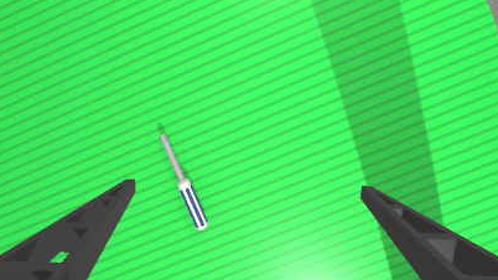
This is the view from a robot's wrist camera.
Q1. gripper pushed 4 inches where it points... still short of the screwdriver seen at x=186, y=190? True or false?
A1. true

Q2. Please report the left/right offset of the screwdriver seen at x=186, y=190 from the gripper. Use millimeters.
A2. left by 57 millimeters

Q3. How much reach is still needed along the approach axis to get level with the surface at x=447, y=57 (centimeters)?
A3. 21.8 centimeters

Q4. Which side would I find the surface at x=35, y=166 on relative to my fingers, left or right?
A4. left

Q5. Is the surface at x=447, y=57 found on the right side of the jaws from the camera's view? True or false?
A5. true

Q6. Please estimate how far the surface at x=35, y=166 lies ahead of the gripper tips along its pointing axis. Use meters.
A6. 0.203 meters

